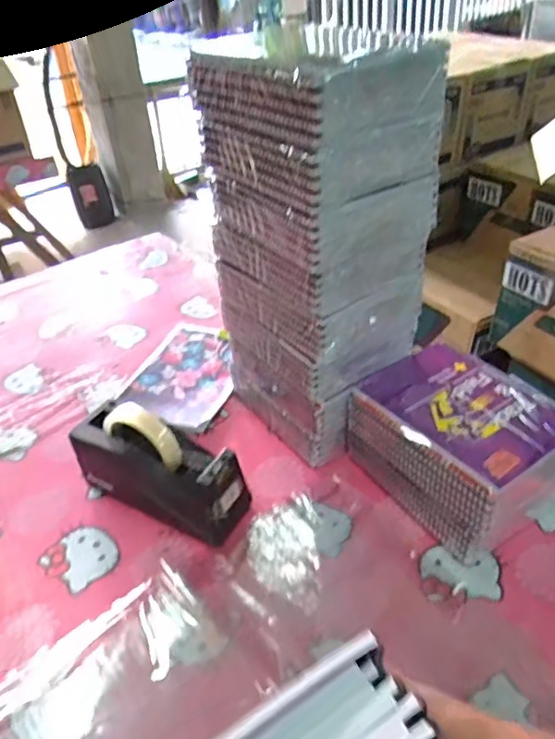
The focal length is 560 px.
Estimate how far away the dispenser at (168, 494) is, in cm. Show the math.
Opposite edges: (73, 429), (247, 512)
Physical span ≈ 22.2 cm
Span in the image = sqrt((247 - 73)^2 + (512 - 429)^2) = 193 px
Distance = focal length * physical span / span in the image = 560 * 22.2 / 193 = 64.4 cm
